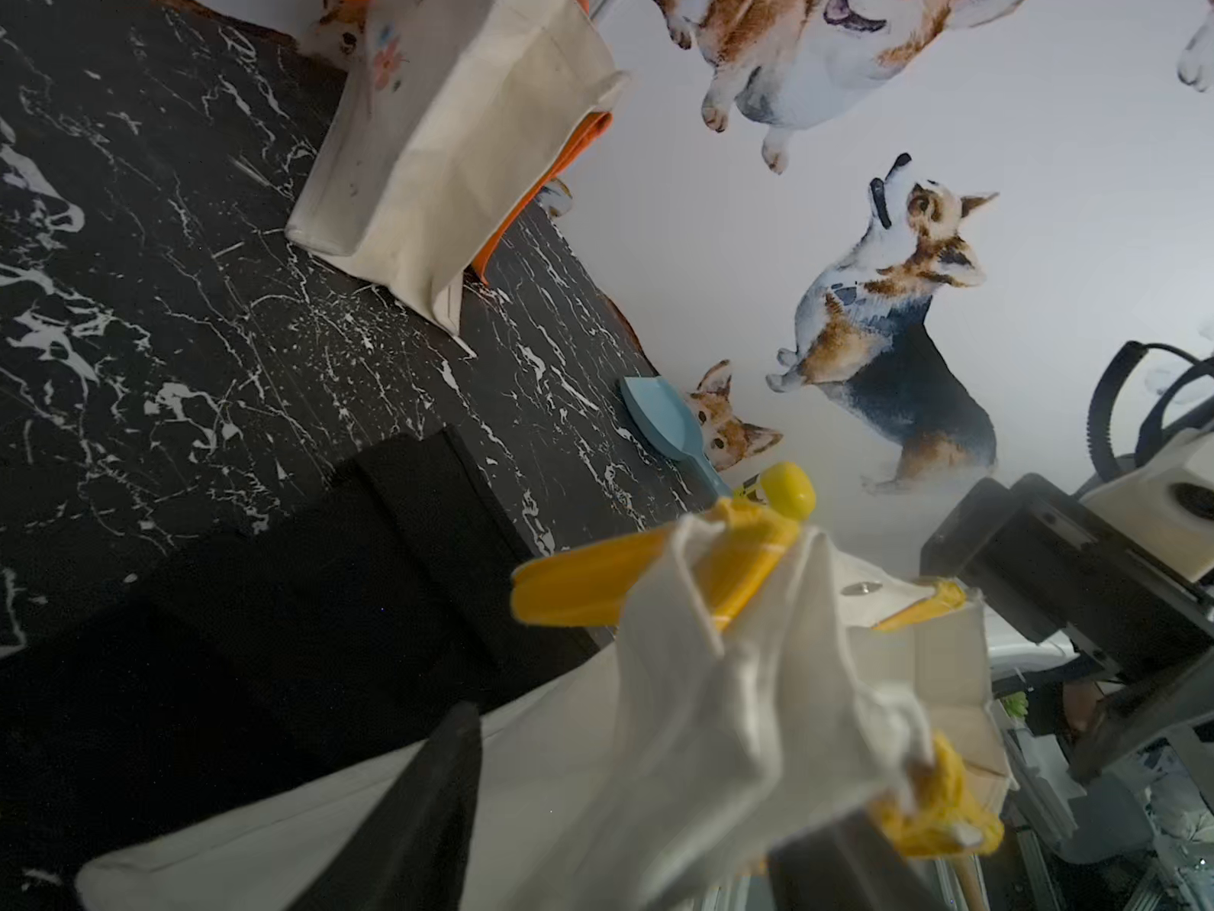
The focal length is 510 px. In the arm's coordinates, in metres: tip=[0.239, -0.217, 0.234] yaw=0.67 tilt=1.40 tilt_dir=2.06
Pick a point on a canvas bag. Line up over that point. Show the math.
Canvas bag: at (478, 79)
Spot straight below the gripper: (216, 902)
Error right in the picture ≈ -0.098 m (as if seen from straight overhead; perspective puts the point's pixel right of the landing spot)
Error up in the picture ≈ 0.370 m
Picture right, in the arm's axes = (cos(yaw), sin(yaw)) = (cos(0.67), sin(0.67)) = (0.784, 0.621)
Picture up, in the arm's axes = (-sin(yaw), cos(yaw)) = (-0.621, 0.784)
Move = error right × picture right + error up × picture up = -0.098 × (0.784, 0.621) + 0.370 × (-0.621, 0.784) = (-0.307, 0.229) m
Target = tip + move = (0.239, -0.217) + (-0.307, 0.229) = (-0.068, 0.012) m
Length of the move = √((-0.307)² + 0.229²) = 0.383 m
Lined up before the move (within 0.02 m)? 0.383 ≥ 0.02, so no
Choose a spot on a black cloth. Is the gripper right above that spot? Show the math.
Black cloth: at (401, 645)
Spot straight below the gripper: (216, 902)
Error right in the picture ≈ 0.032 m
Error up in the picture ≈ 0.105 m
Picture right, in the arm's axes = (cos(yaw), sin(yaw)) = (cos(0.67), sin(0.67)) = (0.784, 0.621)
Picture up, in the arm's axes = (-sin(yaw), cos(yaw)) = (-0.621, 0.784)
Move = error right × picture right + error up × picture up = 0.032 × (0.784, 0.621) + 0.105 × (-0.621, 0.784) = (-0.040, 0.102) m
Target = tip + move = (0.239, -0.217) + (-0.040, 0.102) = (0.199, -0.115) m
Length of the move = √((-0.040)² + 0.102²) = 0.110 m
Lined up (within 0.02 m)? 0.110 ≥ 0.02, so no
